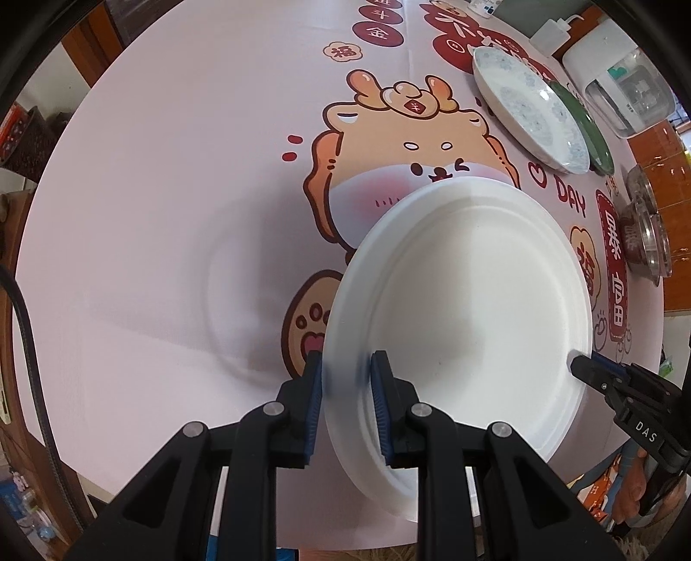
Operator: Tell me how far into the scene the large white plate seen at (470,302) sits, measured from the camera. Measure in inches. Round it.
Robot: 6 inches
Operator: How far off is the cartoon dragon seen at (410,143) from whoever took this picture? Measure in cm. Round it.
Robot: 16 centimeters
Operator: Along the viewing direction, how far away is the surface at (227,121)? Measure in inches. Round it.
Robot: 6 inches
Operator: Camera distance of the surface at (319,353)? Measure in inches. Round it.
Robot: 5 inches
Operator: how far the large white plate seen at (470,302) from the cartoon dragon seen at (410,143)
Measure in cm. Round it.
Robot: 12 centimeters
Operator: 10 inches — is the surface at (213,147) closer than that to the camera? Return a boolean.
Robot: True
